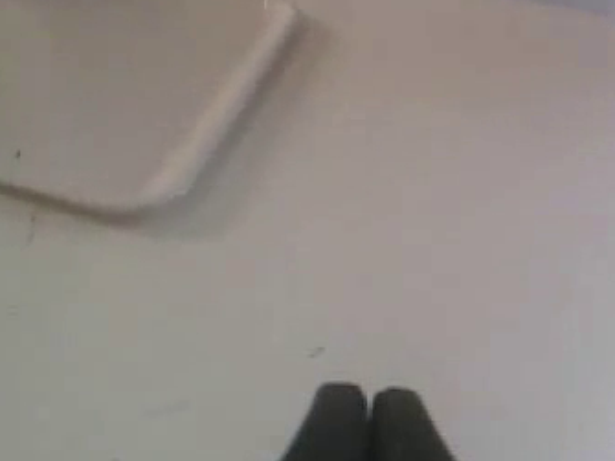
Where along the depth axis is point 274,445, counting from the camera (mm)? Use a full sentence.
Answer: Point 274,445 is at a depth of 314 millimeters.
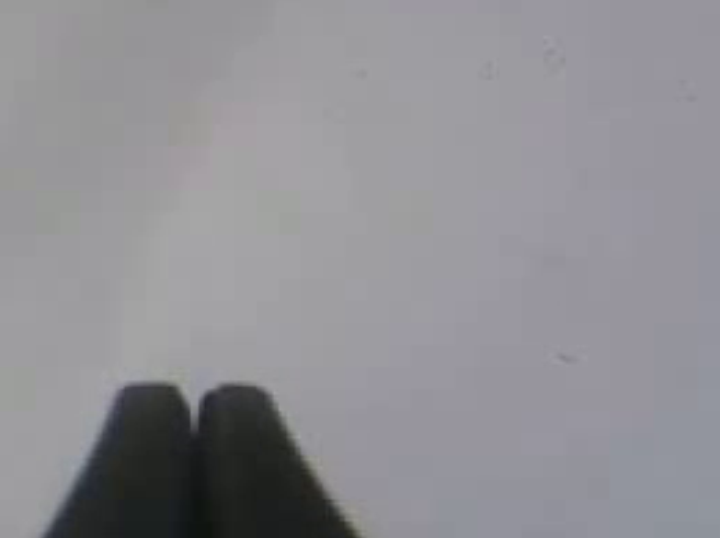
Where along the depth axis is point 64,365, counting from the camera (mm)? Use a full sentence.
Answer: Point 64,365 is at a depth of 370 millimeters.
